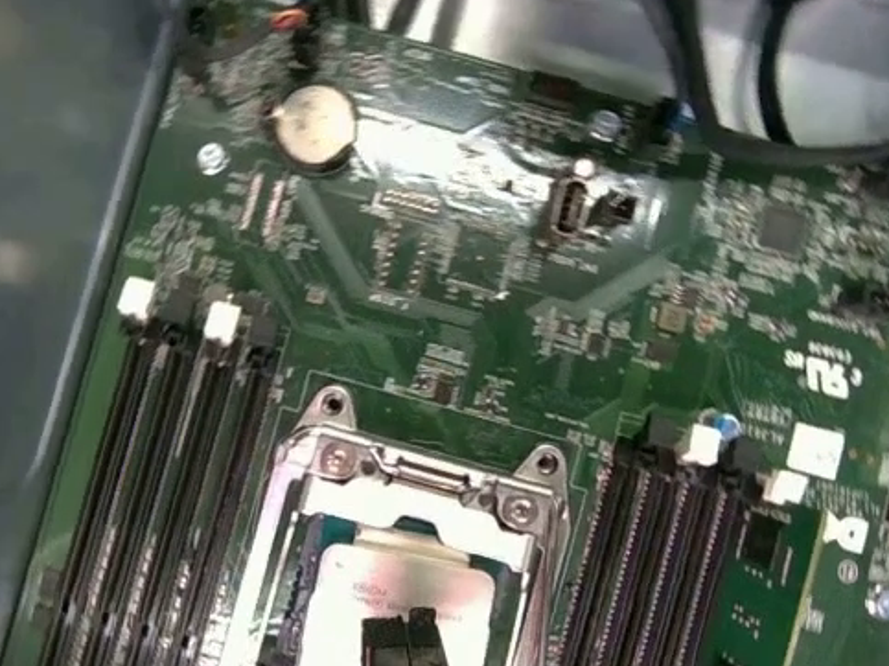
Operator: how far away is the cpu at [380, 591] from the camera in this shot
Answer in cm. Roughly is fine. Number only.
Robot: 17
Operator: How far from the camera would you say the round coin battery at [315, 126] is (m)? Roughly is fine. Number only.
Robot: 0.18
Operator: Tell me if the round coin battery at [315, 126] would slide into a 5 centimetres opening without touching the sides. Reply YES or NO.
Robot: YES
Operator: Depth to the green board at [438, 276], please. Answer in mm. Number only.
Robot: 186
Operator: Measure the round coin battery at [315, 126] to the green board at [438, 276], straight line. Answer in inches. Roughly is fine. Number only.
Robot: 2
